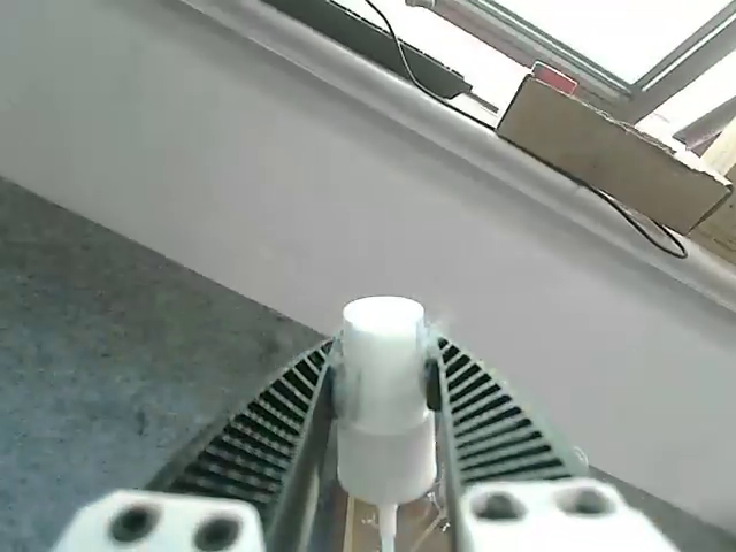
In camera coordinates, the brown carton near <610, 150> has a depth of 45.1 cm.
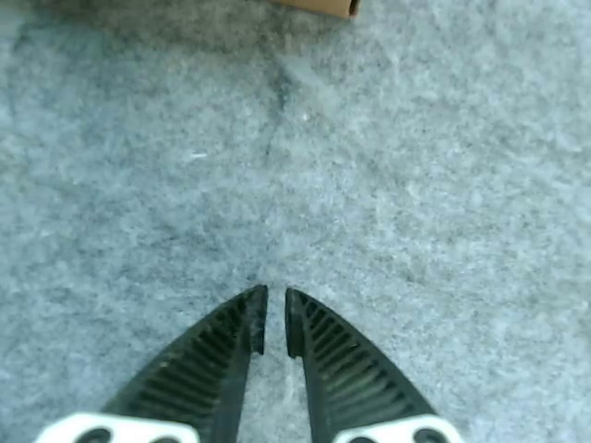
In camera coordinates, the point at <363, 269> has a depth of 13.7 cm.
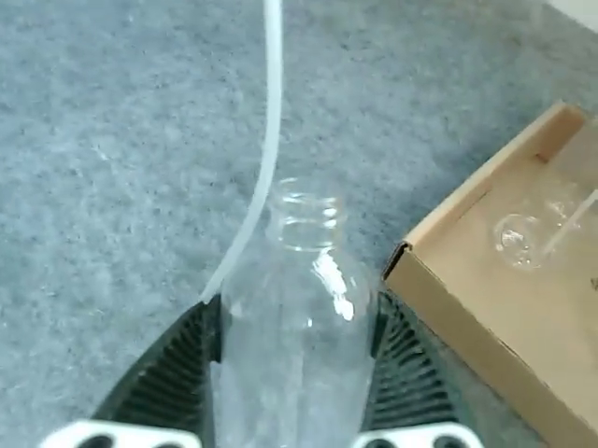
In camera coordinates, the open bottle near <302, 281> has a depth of 12.0 cm.
